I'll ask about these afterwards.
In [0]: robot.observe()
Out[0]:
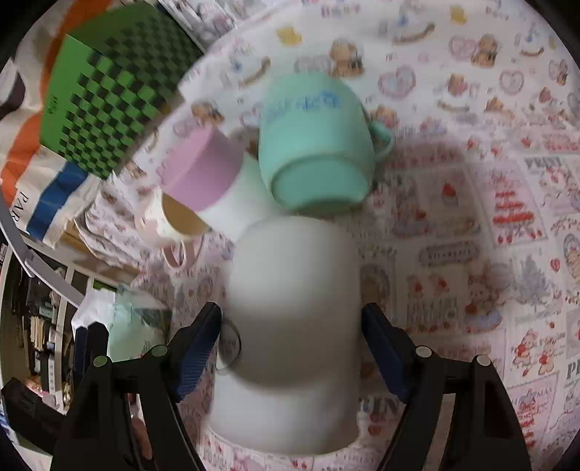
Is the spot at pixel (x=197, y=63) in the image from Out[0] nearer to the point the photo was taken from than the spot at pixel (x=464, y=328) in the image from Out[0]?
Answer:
No
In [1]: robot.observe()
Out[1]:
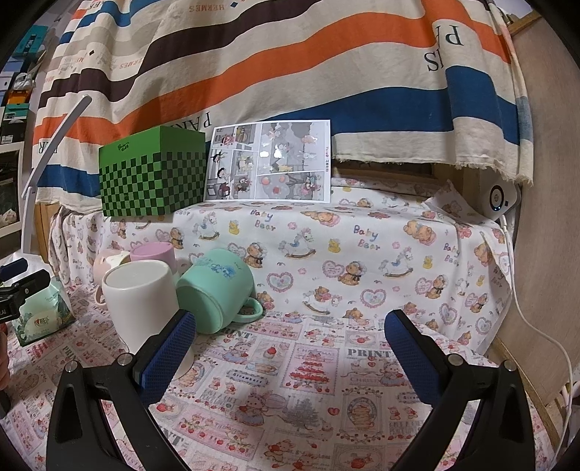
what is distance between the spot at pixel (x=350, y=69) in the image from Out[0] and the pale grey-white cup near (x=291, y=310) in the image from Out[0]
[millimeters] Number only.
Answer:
175
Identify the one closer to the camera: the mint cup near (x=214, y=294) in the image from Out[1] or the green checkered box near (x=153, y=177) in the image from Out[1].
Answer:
mint cup
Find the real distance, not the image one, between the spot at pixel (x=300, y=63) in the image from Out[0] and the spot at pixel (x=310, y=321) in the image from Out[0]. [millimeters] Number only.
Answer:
174
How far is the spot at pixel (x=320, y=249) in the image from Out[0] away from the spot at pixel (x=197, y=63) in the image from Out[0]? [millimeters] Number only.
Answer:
187
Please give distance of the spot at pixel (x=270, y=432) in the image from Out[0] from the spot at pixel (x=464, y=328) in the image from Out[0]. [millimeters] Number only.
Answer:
121
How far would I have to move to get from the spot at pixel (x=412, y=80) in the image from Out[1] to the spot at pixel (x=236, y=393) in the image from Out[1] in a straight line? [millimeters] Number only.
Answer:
432
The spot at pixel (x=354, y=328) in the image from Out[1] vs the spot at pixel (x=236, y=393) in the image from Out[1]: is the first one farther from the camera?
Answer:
Yes
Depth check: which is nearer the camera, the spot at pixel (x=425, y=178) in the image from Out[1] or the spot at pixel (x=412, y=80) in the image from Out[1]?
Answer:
spot at pixel (x=412, y=80) in the image from Out[1]
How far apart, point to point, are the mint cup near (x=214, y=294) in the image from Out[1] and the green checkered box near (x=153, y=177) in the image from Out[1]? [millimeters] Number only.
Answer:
192
